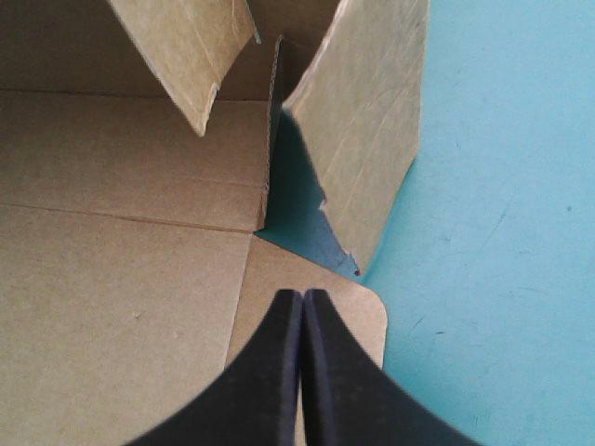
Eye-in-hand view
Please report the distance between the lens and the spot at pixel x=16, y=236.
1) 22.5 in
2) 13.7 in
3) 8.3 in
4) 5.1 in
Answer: 2
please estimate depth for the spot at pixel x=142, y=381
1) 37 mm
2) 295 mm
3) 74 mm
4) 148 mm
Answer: 2
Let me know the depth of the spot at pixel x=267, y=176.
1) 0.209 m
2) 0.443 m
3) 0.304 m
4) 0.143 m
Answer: 3
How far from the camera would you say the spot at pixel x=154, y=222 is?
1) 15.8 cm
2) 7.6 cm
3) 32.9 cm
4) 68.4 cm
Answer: 3
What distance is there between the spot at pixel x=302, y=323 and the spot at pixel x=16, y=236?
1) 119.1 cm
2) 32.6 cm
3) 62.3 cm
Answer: 2
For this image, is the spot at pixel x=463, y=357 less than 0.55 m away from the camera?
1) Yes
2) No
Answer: 1
